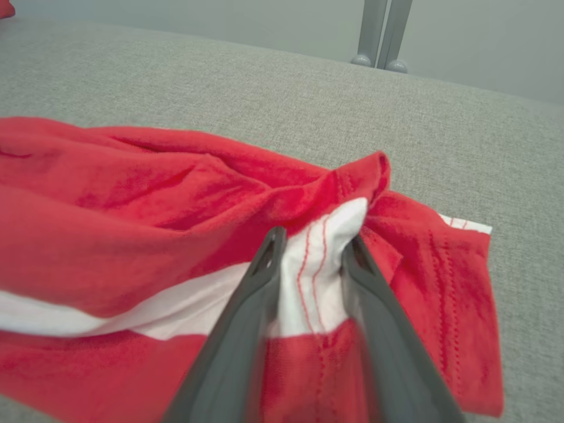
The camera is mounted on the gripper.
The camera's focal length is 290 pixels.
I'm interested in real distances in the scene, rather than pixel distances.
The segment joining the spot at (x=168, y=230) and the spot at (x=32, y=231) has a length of 4 centimetres.
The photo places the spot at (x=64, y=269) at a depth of 10 centimetres.
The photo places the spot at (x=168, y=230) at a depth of 10 centimetres.
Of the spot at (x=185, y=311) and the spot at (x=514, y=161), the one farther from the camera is the spot at (x=514, y=161).
